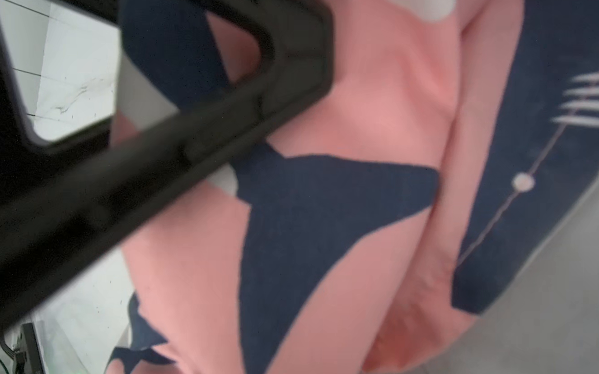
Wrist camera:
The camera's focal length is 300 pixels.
What's the camera depth reading for point (474, 312)? Report lengths in centimetres. Leave out the unit. -> 7.7
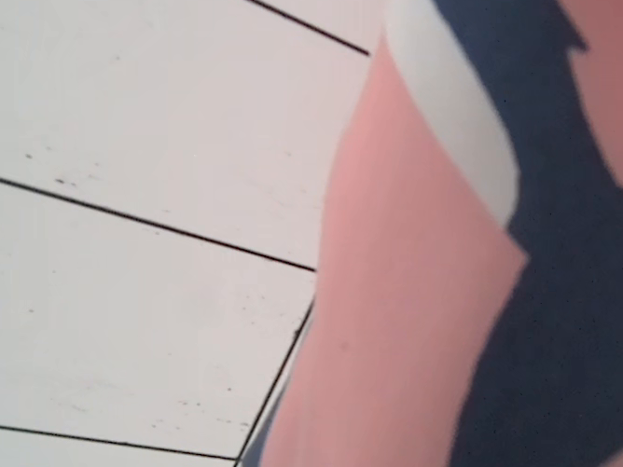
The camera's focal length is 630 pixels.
What's the camera depth reading for point (270, 238)? Report lengths in centimetres. Leave out the unit. -> 17.8
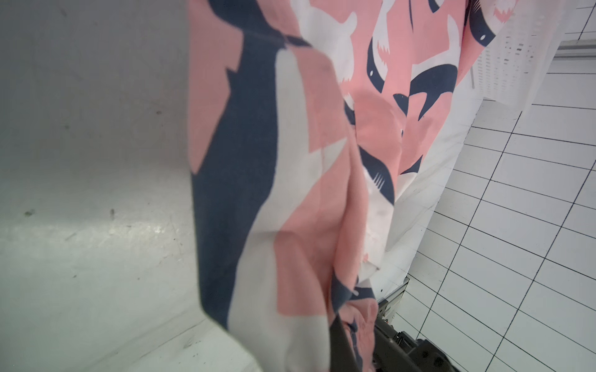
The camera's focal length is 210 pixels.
What's the camera depth reading for point (142, 23)? Report lengths in centimetres. Leave out the unit. -> 8.8
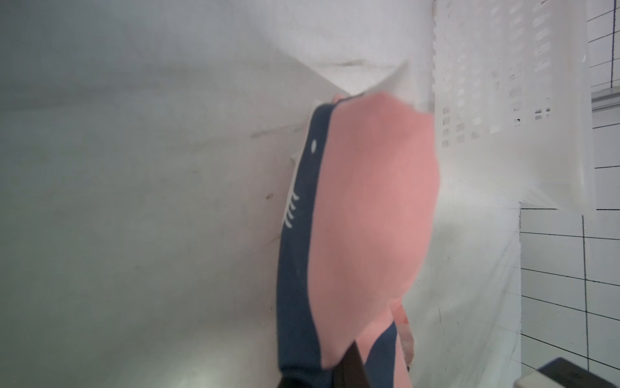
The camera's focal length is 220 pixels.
What's the camera depth reading for point (154, 20)? Report lengths in centimetres. Leave out the unit. -> 8.3
